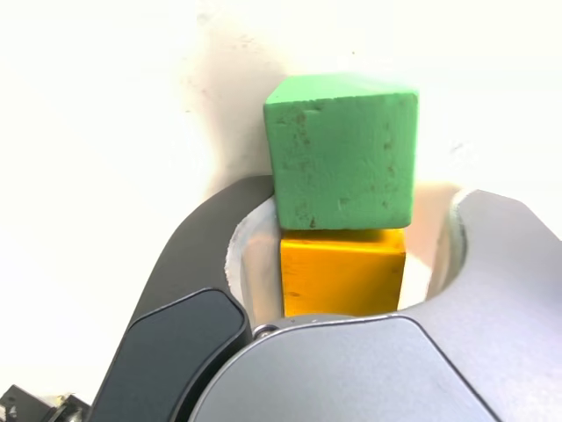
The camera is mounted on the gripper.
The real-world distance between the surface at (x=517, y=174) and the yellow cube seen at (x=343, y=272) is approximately 3 inches.
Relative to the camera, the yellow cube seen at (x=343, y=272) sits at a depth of 4 inches.
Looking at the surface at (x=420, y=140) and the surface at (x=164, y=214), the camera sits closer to the surface at (x=420, y=140).
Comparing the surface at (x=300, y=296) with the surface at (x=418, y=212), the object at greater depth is the surface at (x=418, y=212).
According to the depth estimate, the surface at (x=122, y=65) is 5 inches from the camera.
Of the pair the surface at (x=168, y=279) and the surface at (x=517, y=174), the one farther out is the surface at (x=517, y=174).
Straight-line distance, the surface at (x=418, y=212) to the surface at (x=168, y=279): 4 inches.
